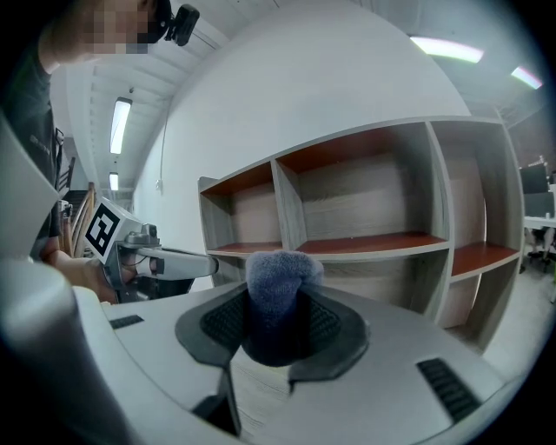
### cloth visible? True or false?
True

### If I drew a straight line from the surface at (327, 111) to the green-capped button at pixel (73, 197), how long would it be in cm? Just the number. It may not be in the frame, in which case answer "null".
null

